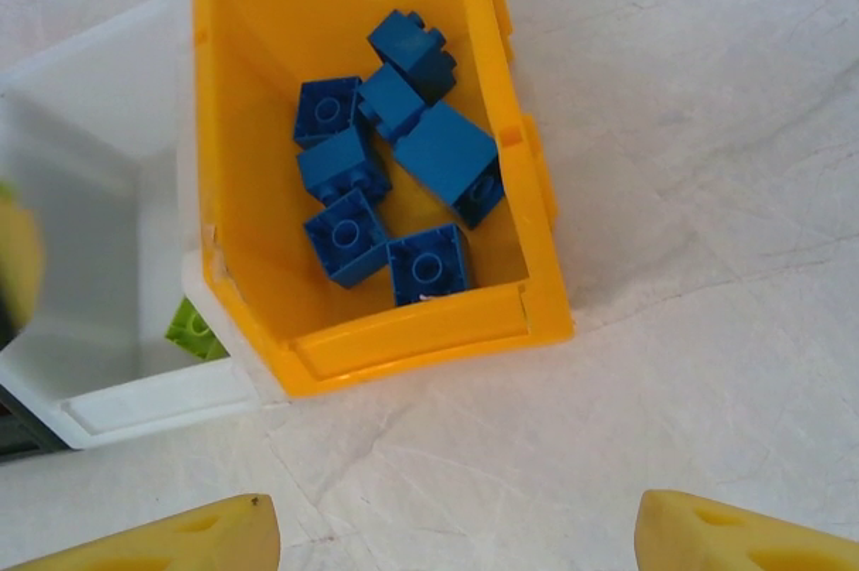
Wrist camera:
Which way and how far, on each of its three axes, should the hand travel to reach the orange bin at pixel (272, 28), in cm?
left 8.2 cm / up 7.8 cm / forward 21.7 cm
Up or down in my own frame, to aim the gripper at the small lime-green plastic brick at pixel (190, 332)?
down
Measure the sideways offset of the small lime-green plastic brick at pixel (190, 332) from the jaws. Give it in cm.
left 13.2 cm
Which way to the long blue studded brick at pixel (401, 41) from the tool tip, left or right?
left
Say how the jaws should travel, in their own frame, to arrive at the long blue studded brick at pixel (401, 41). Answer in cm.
left 2.3 cm / up 7.2 cm / forward 21.0 cm
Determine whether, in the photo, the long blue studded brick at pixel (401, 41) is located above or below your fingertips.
above
